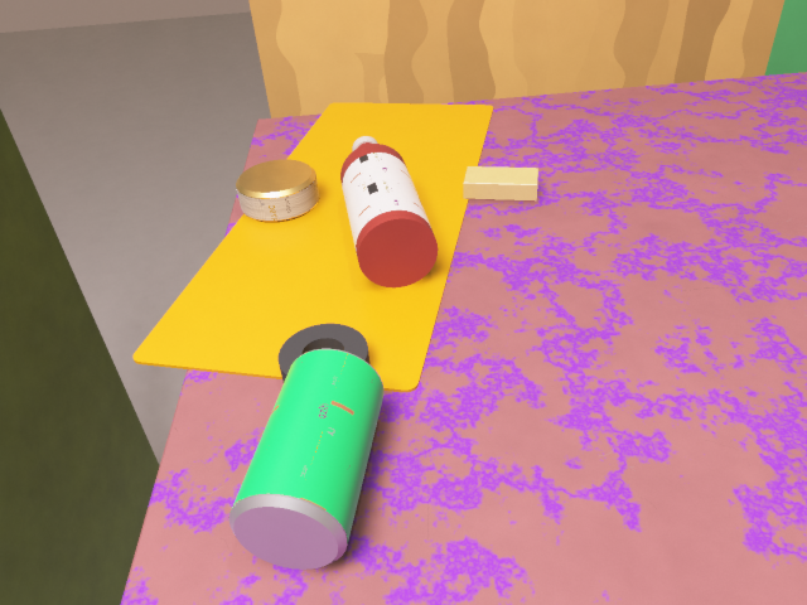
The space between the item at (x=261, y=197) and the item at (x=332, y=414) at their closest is 11 in.
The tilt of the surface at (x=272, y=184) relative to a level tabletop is 0 degrees.
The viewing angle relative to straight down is 53 degrees.
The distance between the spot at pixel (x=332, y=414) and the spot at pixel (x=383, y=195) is 10 in.
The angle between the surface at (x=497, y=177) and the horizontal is 1 degree.
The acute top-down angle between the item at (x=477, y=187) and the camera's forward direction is 77 degrees.
